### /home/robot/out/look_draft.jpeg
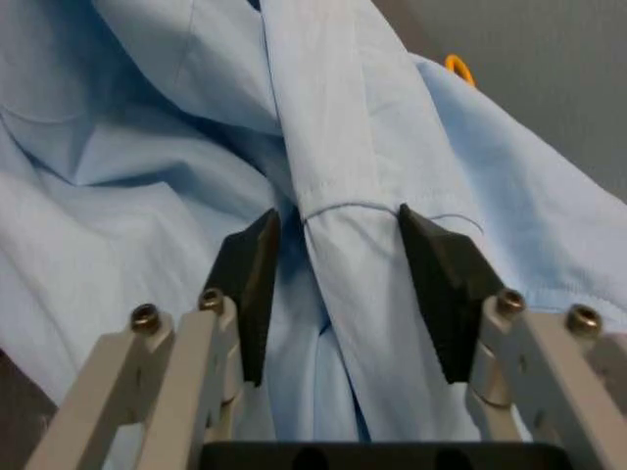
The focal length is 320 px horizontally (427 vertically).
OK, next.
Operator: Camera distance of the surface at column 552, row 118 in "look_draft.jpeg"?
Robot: Around 44.2 cm.
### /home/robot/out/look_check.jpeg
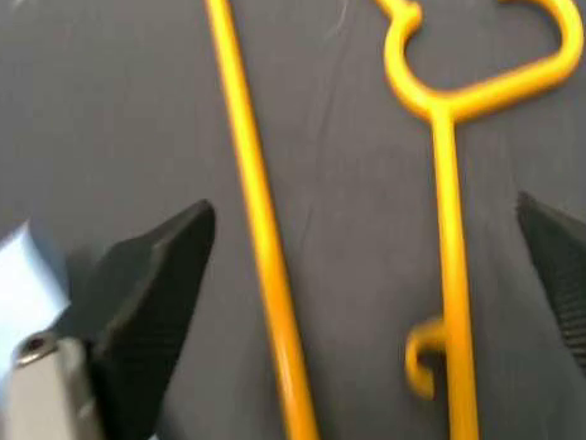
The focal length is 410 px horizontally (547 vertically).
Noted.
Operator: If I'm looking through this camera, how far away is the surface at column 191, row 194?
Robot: Around 20.4 cm.
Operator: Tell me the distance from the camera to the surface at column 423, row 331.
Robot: Around 16.9 cm.
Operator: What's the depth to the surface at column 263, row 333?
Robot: Around 18.2 cm.
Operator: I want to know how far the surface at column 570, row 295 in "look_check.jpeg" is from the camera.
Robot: Around 9.6 cm.
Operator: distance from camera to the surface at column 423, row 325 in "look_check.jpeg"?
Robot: Around 17.3 cm.
